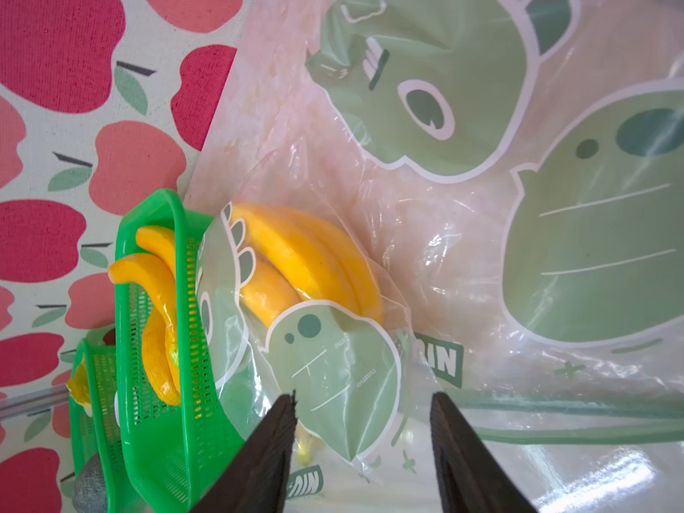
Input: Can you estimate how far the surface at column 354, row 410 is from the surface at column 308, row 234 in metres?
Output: The distance is about 0.118 metres.
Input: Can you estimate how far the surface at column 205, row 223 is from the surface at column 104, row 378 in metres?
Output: The distance is about 0.557 metres.
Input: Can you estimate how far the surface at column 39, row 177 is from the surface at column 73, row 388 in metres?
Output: The distance is about 0.470 metres.
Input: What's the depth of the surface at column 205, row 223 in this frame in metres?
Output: It's roughly 0.342 metres from the lens.
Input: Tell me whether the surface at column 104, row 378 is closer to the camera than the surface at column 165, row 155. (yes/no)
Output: No
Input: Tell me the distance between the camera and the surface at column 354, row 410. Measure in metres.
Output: Around 0.186 metres.
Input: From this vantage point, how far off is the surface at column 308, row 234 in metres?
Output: That's 0.221 metres.
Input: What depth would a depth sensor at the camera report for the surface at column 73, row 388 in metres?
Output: Approximately 0.683 metres.
